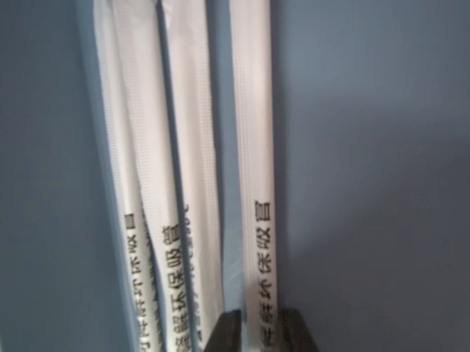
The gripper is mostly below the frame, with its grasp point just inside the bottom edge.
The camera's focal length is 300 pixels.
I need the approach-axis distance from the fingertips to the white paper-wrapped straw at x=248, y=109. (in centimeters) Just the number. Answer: 2.9
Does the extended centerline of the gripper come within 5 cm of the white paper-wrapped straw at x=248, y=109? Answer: No
